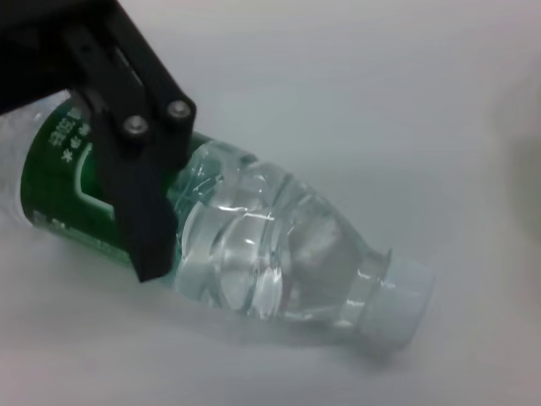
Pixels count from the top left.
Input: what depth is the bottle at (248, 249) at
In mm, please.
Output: 206 millimeters
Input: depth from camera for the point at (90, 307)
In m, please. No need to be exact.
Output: 0.24 meters
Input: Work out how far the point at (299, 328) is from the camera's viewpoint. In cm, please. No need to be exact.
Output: 24 centimeters
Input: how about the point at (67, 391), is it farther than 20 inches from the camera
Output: no
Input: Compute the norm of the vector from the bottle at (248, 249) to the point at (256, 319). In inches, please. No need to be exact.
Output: 2 inches
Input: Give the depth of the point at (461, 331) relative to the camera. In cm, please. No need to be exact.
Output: 24 centimeters
